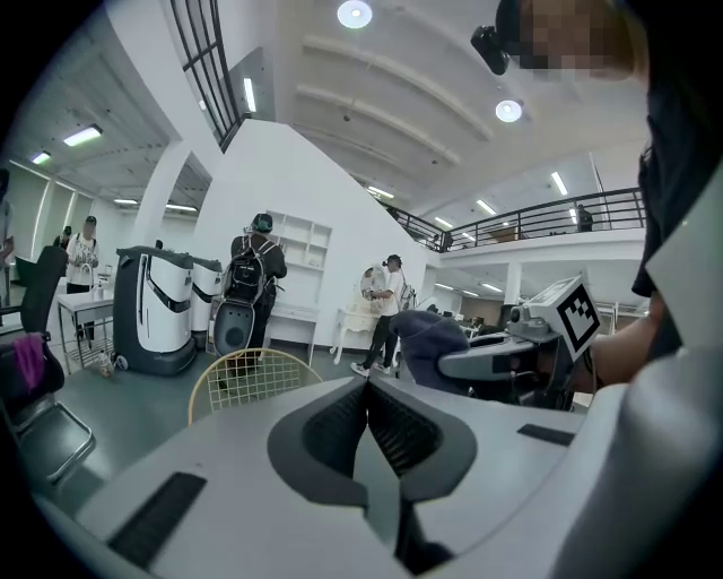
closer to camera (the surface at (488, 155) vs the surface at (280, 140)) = surface at (280, 140)
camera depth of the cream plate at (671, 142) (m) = cream plate not found
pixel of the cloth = (428, 338)
